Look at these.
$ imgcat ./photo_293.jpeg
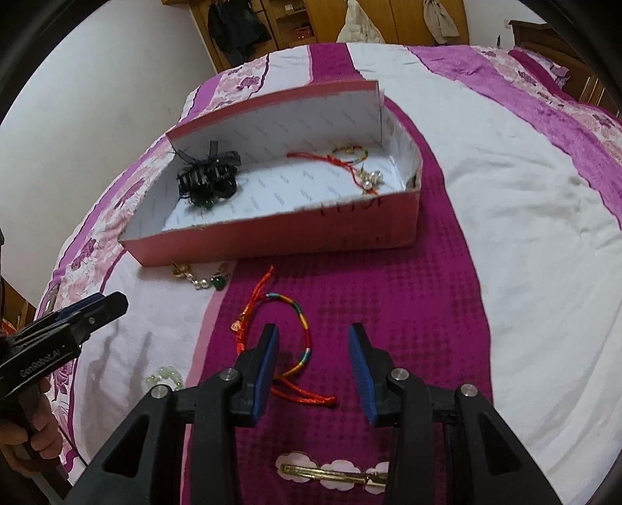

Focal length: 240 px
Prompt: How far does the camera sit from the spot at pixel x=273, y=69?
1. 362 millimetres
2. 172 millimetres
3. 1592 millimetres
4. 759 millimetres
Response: 4

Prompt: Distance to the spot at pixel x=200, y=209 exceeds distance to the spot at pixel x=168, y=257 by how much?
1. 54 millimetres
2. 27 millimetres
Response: 1

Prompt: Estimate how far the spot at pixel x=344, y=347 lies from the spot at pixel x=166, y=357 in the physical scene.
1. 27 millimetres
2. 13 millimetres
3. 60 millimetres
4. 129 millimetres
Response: 4

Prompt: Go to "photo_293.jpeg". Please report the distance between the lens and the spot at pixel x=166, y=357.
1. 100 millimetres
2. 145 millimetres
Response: 2

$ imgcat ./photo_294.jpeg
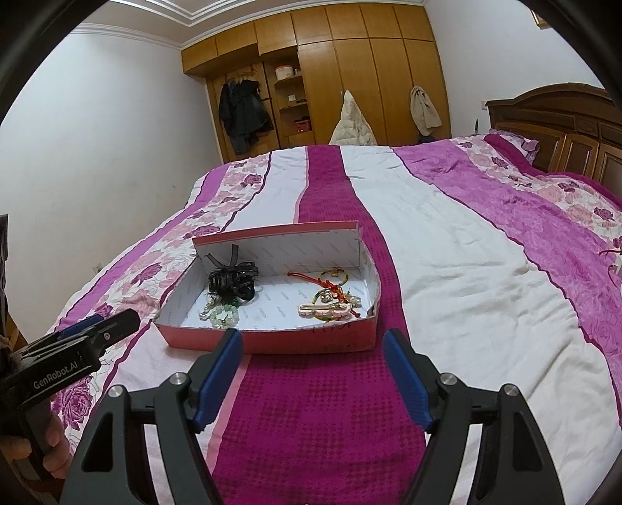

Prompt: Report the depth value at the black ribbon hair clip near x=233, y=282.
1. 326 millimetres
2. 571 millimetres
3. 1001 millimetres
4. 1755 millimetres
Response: 1

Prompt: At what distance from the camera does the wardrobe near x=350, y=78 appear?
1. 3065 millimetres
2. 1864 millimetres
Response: 2

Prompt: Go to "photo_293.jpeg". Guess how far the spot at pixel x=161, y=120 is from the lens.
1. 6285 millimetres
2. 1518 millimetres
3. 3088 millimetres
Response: 2

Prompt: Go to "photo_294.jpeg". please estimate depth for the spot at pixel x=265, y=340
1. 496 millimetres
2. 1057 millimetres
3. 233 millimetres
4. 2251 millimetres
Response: 3

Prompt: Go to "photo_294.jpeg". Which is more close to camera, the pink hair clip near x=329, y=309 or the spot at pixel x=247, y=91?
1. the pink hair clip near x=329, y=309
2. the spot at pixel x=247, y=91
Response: 1

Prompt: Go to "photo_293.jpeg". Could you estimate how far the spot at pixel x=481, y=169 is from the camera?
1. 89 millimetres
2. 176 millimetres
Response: 2

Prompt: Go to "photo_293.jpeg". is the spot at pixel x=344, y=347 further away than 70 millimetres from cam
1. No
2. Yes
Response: 2

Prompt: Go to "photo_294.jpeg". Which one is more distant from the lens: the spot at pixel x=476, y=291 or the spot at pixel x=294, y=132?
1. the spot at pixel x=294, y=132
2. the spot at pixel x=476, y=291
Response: 1

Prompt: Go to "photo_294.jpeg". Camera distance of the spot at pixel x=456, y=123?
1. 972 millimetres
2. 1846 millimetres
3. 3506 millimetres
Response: 2

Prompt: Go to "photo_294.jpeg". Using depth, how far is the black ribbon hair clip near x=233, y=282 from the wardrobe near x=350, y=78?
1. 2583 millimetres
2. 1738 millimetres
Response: 1

